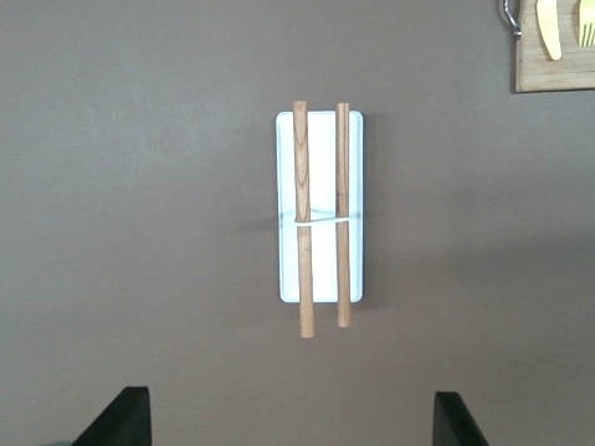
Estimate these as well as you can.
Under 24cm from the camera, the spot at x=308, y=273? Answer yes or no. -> no
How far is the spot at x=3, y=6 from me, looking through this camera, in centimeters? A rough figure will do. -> approximately 60cm
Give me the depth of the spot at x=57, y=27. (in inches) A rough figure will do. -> approximately 24in
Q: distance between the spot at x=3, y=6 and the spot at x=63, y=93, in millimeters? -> approximately 121mm
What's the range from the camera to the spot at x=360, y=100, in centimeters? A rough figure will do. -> approximately 59cm
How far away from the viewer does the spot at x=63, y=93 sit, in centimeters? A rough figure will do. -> approximately 61cm
